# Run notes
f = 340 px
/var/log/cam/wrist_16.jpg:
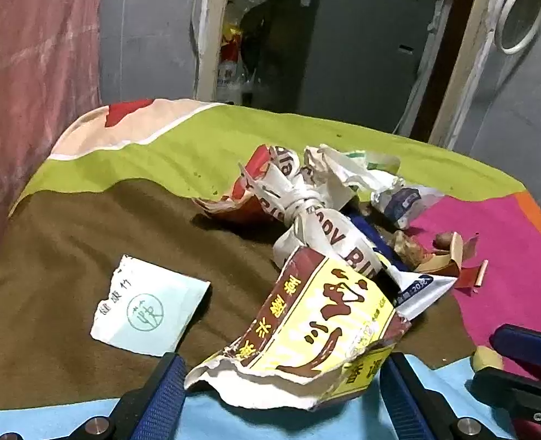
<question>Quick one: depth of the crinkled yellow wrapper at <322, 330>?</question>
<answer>3.9 inches</answer>
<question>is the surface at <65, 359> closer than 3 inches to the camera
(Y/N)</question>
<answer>N</answer>
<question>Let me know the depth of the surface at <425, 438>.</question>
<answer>2.4 inches</answer>
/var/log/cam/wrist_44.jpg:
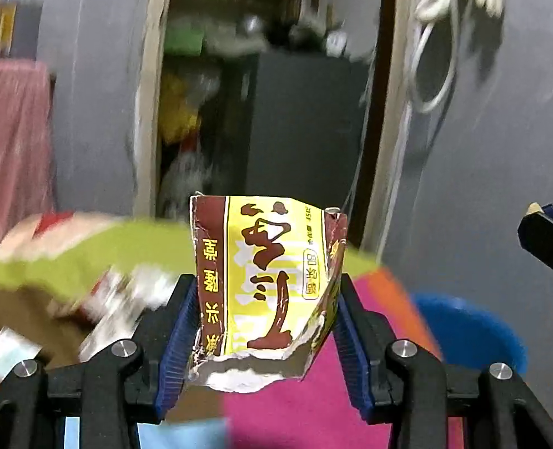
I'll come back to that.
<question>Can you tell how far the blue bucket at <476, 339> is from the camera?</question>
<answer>19.4 inches</answer>
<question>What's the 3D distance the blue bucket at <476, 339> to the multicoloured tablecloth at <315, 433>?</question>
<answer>17.2 inches</answer>
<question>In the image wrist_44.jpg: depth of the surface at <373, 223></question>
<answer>43.0 inches</answer>
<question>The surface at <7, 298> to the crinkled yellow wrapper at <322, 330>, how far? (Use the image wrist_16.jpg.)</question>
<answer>5.6 inches</answer>
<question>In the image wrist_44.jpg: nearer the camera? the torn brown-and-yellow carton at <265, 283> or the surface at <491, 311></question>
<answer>the torn brown-and-yellow carton at <265, 283></answer>
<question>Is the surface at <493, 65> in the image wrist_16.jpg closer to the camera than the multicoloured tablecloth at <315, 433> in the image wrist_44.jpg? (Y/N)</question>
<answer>N</answer>
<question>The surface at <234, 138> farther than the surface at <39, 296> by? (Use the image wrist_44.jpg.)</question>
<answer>42.8 inches</answer>
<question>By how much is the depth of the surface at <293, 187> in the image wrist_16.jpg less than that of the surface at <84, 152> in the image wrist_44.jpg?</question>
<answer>20.5 inches</answer>
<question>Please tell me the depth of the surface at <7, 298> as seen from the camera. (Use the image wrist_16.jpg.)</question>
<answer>4.7 inches</answer>
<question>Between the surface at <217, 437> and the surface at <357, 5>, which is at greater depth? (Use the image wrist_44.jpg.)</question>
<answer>the surface at <357, 5></answer>
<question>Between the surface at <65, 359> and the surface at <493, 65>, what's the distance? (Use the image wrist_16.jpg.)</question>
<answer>44.5 inches</answer>
